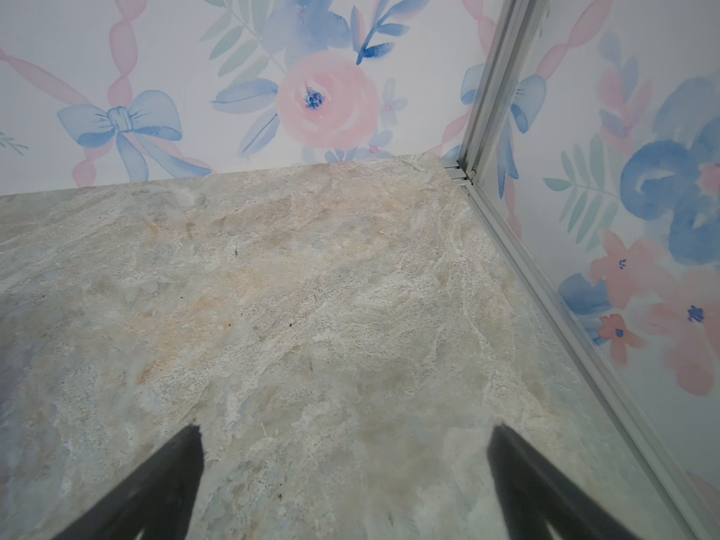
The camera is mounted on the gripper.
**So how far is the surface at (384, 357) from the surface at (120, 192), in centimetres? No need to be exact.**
42 cm

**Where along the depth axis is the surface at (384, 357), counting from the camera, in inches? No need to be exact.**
11 in

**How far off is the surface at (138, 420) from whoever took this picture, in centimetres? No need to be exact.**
24 cm

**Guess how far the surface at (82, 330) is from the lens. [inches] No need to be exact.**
11 in

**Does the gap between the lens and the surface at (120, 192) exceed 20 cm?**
Yes

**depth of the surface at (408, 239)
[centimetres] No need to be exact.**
38 cm

